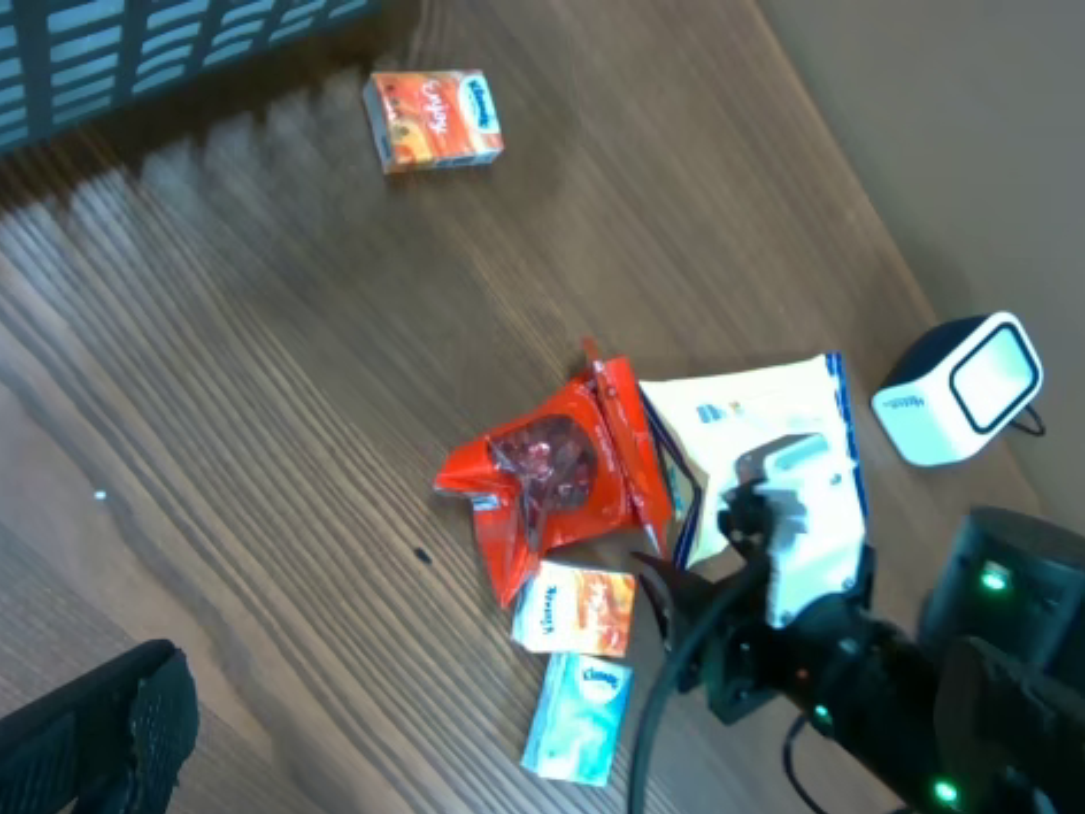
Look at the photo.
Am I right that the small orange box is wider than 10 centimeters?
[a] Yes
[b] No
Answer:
b
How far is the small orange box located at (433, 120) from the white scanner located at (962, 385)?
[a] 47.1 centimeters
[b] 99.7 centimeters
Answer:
a
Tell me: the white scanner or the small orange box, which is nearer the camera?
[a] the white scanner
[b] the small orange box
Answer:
b
